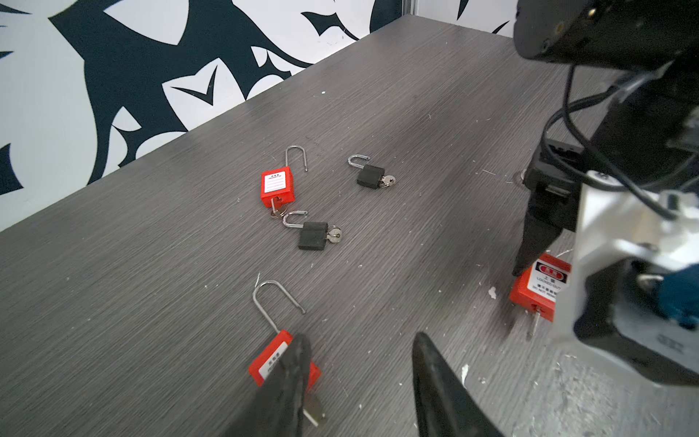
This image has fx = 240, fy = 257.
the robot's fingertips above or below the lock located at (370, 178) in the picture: below
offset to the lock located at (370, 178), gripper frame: right: 1.9 cm, then down: 2.3 cm, then forward: 24.3 cm
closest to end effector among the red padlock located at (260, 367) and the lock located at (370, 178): the red padlock
